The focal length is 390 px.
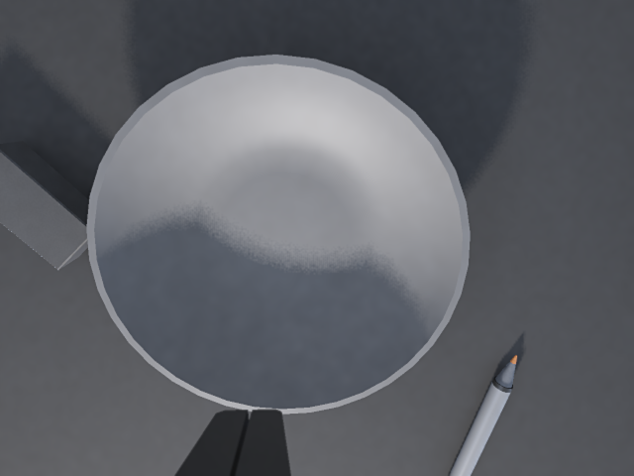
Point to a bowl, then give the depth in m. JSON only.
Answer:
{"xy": [278, 234], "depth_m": 0.188}

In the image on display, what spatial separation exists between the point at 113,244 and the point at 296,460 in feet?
0.55

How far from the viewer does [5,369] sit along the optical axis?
0.713ft

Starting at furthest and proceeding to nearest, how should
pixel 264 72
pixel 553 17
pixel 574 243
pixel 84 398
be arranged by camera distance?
pixel 84 398
pixel 574 243
pixel 553 17
pixel 264 72

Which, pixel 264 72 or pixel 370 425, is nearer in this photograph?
pixel 264 72

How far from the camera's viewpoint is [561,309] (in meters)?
0.21

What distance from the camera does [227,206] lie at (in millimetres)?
184

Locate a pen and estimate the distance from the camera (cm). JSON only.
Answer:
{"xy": [484, 420], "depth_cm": 21.9}

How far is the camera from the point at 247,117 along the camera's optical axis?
162 mm

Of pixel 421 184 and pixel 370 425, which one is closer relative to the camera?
pixel 421 184

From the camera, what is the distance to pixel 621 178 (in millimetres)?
184

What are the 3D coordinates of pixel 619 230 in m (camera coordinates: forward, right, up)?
(0.193, 0.148, 0.004)

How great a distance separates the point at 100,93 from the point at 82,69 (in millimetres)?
11

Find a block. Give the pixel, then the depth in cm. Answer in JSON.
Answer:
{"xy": [42, 205], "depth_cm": 16.9}

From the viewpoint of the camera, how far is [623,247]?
19.5cm

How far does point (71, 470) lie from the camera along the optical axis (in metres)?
0.24

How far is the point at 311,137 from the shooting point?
6.70 inches

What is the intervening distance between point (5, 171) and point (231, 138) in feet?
0.31

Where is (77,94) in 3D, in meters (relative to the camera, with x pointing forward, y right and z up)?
(0.171, -0.104, 0.062)

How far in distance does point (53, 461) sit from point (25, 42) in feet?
0.77
